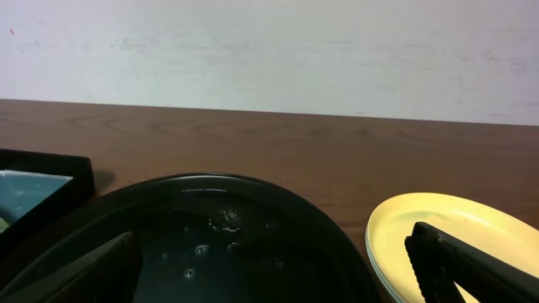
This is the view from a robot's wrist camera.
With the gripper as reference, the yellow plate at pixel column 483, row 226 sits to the right.
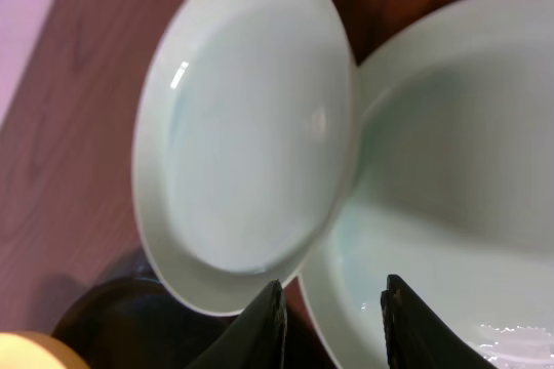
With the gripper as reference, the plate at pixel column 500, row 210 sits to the right.
